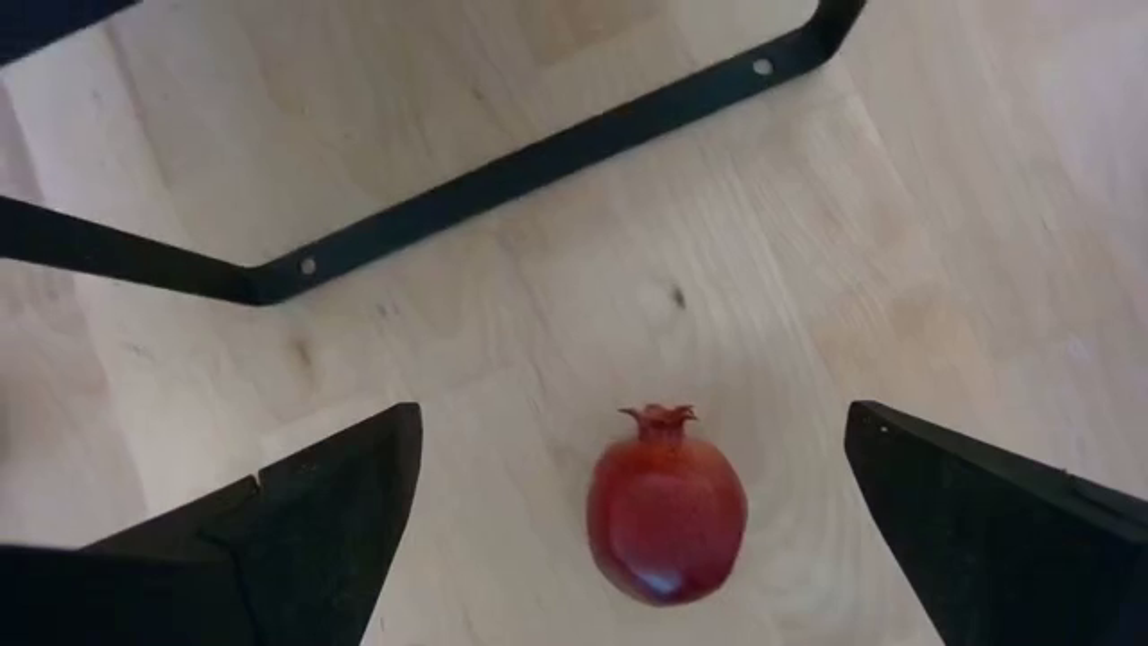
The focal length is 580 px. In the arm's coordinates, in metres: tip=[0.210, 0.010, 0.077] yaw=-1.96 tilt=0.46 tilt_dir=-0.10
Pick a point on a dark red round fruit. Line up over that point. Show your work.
Dark red round fruit: at (666, 512)
Spot straight below the gripper: (642, 408)
Gap right in the picture: about 0.006 m
Gap up in the picture: about -0.026 m
Picture right, in the arm's axes = (cos(yaw), sin(yaw)) = (cos(-1.96), sin(-1.96)) = (-0.379, -0.925)
Picture up, in the arm's axes = (-sin(yaw), cos(yaw)) = (0.925, -0.379)
Move = gap right * picture right + gap up * picture up = 0.006 * (-0.379, -0.925) + (-0.026) * (0.925, -0.379) = (-0.026, 0.004) m
Goal = tip + move = (0.210, 0.010) + (-0.026, 0.004) = (0.184, 0.014) m
Distance to move = sqrt((-0.026)^2 + 0.004^2) = 0.026 m
Already lined up (within 0.02 m)? 0.026 >= 0.02, so no
